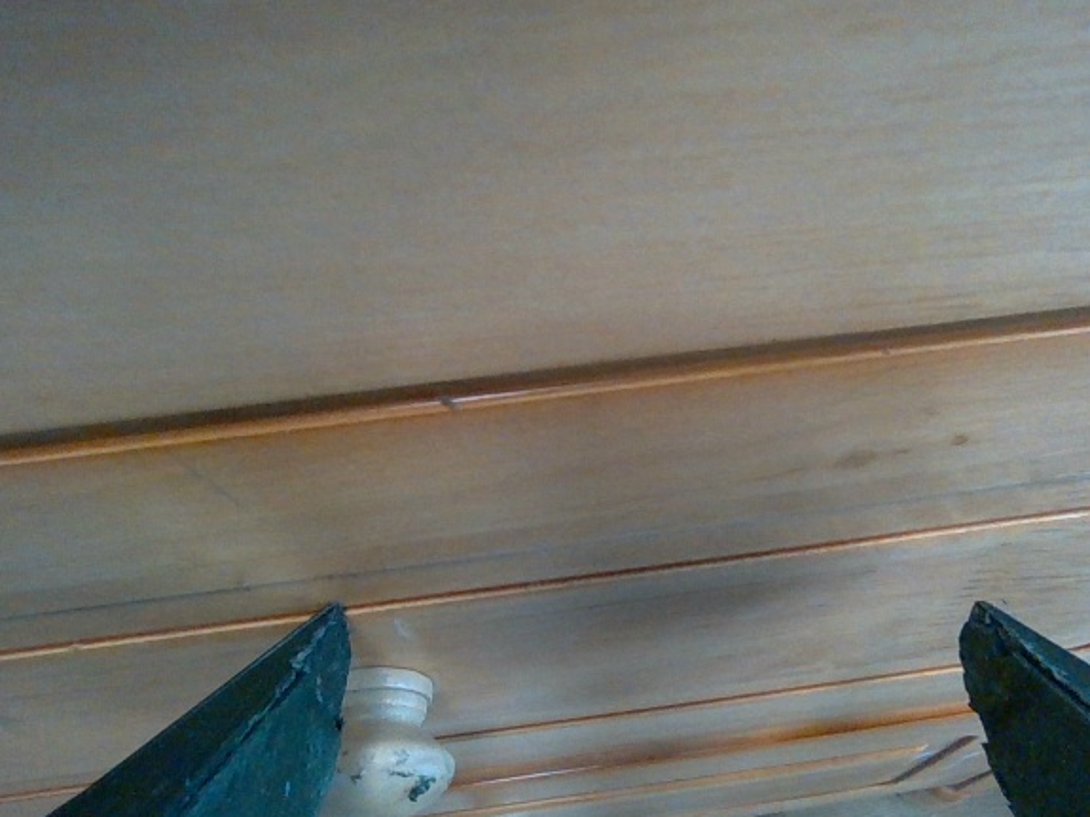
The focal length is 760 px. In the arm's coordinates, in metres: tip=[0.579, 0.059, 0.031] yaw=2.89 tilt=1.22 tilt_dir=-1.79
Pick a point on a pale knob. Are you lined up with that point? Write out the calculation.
Pale knob: at (378, 745)
Going straight down, the gripper lands at: (637, 617)
Offset right in the image ≈ -0.038 m
Offset up in the image ≈ -0.011 m
Image right, in the arm's axes = (cos(yaw), sin(yaw)) = (cos(2.89), sin(2.89)) = (-0.969, 0.249)
Image up, in the arm's axes = (-sin(yaw), cos(yaw)) = (-0.249, -0.969)
Move = offset right * image right + offset up * image up = -0.038 * (-0.969, 0.249) + (-0.011) * (-0.249, -0.969) = (0.040, 0.001) m
New position = tip + move = (0.579, 0.059) + (0.040, 0.001) = (0.619, 0.060) m
Distance to move = sqrt(0.040^2 + 0.001^2) = 0.040 m
Lined up (within 0.02 m)? 0.040 >= 0.02, so no
